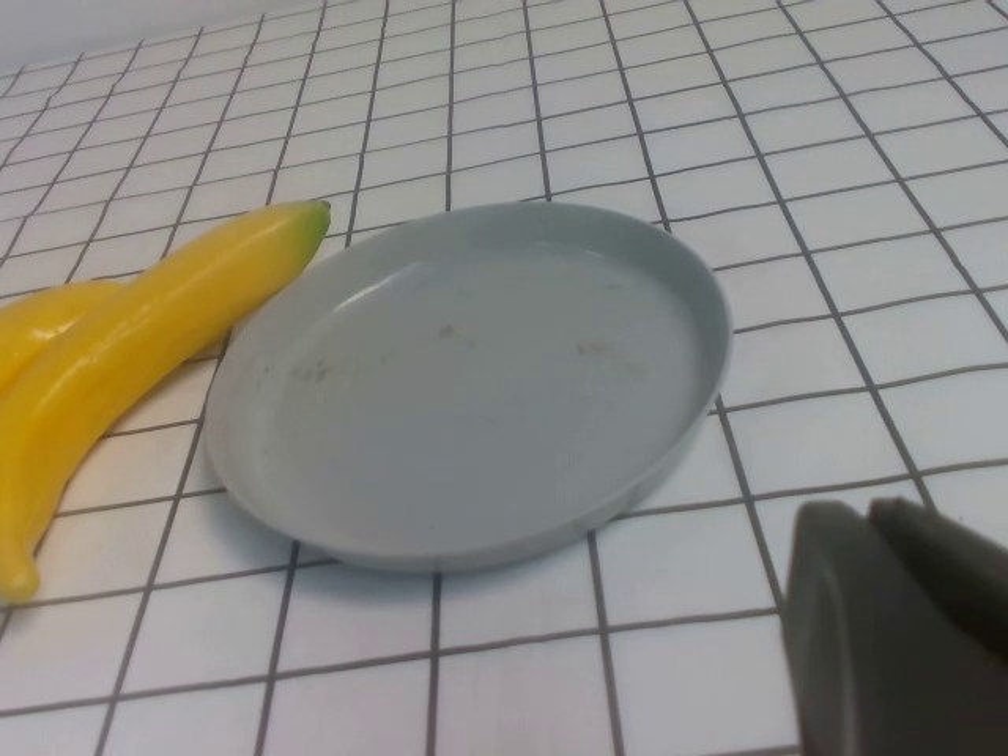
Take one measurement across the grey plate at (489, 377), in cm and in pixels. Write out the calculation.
True size ≈ 17.9 cm
Edges: (209, 454), (729, 324)
Size in pixels = √((729 - 209)² + (454 - 324)²) = 536 px
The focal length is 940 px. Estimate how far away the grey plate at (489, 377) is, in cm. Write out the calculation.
Distance = focal length · true size / size in pixels = 940 · 17.9 / 536 = 31.4 cm
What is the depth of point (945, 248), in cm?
35.2
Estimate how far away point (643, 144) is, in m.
0.45
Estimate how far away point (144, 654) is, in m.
0.28
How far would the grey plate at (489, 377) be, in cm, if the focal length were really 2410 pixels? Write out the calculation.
Distance = focal length · true size / size in pixels = 2410 · 17.9 / 536 = 80.5 cm
